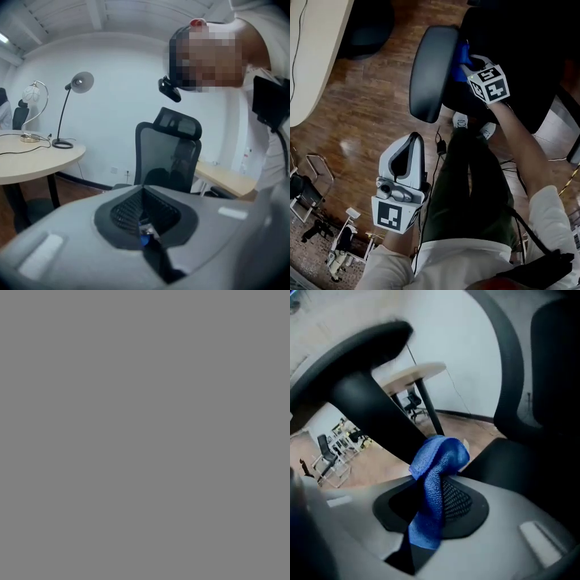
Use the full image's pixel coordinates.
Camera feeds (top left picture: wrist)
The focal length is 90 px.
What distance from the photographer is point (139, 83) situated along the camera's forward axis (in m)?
0.959

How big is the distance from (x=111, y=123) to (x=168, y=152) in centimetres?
77.7

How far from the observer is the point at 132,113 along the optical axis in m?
0.994

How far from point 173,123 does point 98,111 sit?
904 mm

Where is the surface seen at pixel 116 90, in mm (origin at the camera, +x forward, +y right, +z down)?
(922, -346, -679)

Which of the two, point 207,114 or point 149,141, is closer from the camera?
point 149,141

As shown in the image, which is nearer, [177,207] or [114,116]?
[177,207]

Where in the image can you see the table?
(7, 158)

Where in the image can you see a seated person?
(0, 108)

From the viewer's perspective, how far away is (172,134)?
50.0cm

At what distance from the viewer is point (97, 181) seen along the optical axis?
1.082m

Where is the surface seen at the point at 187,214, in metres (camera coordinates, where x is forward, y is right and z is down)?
(0.048, 0.031, 0.049)

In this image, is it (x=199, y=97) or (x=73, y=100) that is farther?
(x=199, y=97)

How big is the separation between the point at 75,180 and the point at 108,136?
937 millimetres

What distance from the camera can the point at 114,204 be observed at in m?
0.060

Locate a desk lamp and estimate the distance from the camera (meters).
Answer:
(82, 82), 0.340 meters

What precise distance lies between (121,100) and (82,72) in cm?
67.7

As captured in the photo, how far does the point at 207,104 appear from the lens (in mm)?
1176

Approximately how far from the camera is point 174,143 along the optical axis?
0.511 metres

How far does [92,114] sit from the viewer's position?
3.003 feet
